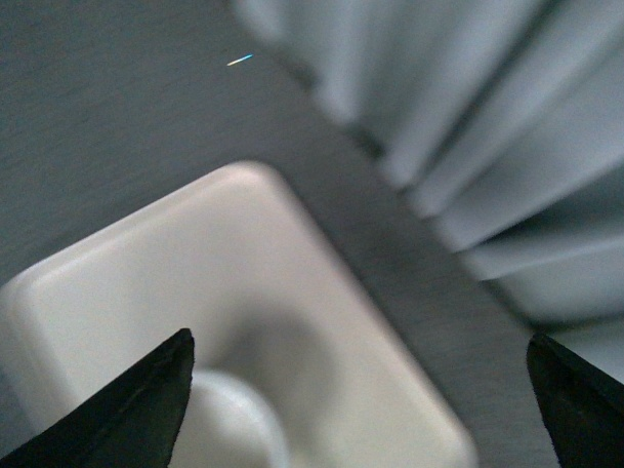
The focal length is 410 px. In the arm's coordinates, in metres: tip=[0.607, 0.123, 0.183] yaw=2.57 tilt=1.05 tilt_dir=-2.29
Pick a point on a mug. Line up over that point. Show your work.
Mug: pixel (241, 431)
Where the gripper would land: (262, 427)
Offset right in the image: about -0.013 m
Offset up in the image: about -0.004 m
Image right, in the arm's axes = (cos(yaw), sin(yaw)) = (cos(2.57), sin(2.57)) = (-0.841, 0.541)
Image up, in the arm's axes = (-sin(yaw), cos(yaw)) = (-0.541, -0.841)
Move = offset right * image right + offset up * image up = -0.013 * (-0.841, 0.541) + (-0.004) * (-0.541, -0.841) = (0.013, -0.004) m
Target = tip + move = (0.607, 0.123) + (0.013, -0.004) = (0.620, 0.119) m
Distance to move = sqrt(0.013^2 + (-0.004)^2) = 0.014 m
Lined up already (within 0.02 m)? 0.014 < 0.02, so yes
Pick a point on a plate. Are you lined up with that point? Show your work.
Plate: pixel (204, 267)
Where the gripper would land: (262, 427)
Offset right in the image: about -0.054 m
Offset up in the image: about 0.108 m
Image right, in the arm's axes = (cos(yaw), sin(yaw)) = (cos(2.57), sin(2.57)) = (-0.841, 0.541)
Image up, in the arm's axes = (-sin(yaw), cos(yaw)) = (-0.541, -0.841)
Move = offset right * image right + offset up * image up = -0.054 * (-0.841, 0.541) + 0.108 * (-0.541, -0.841) = (-0.013, -0.120) m
Target = tip + move = (0.607, 0.123) + (-0.013, -0.120) = (0.594, 0.003) m
Distance to move = sqrt((-0.013)^2 + (-0.120)^2) = 0.121 m
Lined up (within 0.02 m)? 0.121 >= 0.02, so no
